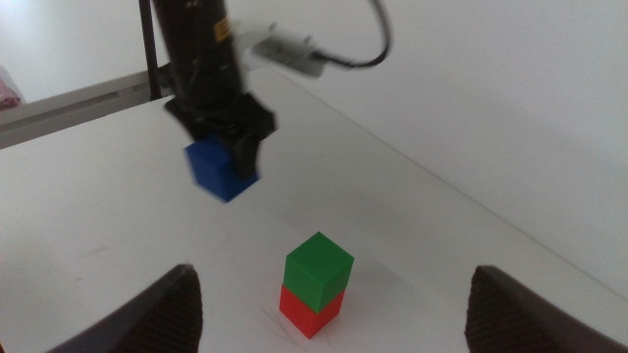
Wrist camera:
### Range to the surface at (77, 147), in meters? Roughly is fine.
~0.68 m.

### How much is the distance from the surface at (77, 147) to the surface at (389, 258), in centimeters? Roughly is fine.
~49 cm.

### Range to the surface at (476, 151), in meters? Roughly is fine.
~0.66 m.

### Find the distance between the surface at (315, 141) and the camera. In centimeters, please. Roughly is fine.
~76 cm.

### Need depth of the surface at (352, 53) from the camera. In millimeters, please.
~749 mm.

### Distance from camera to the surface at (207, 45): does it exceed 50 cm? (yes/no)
No.

